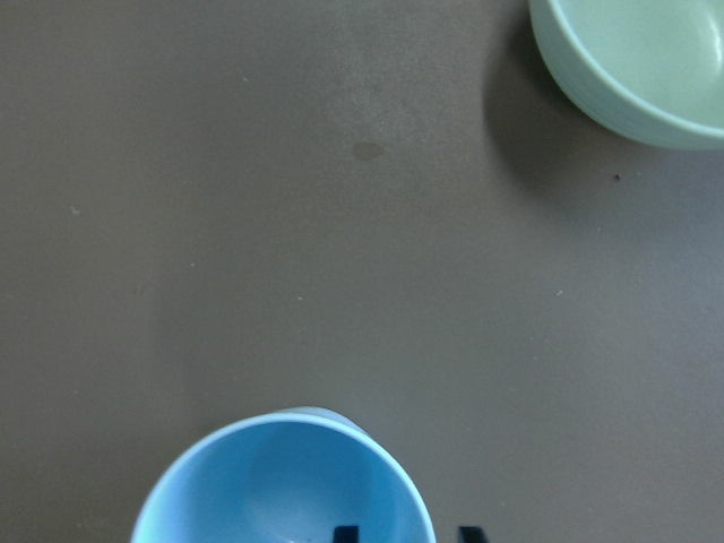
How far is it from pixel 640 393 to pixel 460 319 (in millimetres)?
81

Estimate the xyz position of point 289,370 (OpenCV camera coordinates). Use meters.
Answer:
(-0.031, 0.041, 0.215)

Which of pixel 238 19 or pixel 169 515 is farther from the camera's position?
pixel 238 19

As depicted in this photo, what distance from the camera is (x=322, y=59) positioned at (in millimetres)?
232

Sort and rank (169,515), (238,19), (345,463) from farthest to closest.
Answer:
(238,19) → (345,463) → (169,515)

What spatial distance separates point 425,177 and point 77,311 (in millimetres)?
156

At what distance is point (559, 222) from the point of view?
22.7cm

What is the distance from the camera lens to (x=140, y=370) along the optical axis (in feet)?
0.698

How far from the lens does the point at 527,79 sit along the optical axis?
0.234m

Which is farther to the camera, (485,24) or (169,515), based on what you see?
(485,24)

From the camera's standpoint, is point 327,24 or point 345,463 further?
point 327,24

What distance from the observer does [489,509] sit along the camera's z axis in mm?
211

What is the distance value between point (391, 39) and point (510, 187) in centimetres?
8.5

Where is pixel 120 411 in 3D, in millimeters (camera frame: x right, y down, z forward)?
(-98, 57, 211)

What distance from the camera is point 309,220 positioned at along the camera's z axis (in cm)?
22.3

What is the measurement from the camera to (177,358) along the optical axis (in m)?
0.214

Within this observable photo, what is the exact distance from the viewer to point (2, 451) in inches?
8.15

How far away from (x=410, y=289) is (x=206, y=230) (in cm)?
9.0

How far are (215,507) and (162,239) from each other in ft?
0.354

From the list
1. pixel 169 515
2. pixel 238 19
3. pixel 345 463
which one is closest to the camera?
pixel 169 515

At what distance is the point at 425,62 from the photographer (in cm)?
23.4

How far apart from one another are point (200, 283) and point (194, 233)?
21mm

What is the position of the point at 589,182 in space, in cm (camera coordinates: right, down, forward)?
(9.9, -3.8, 23.0)
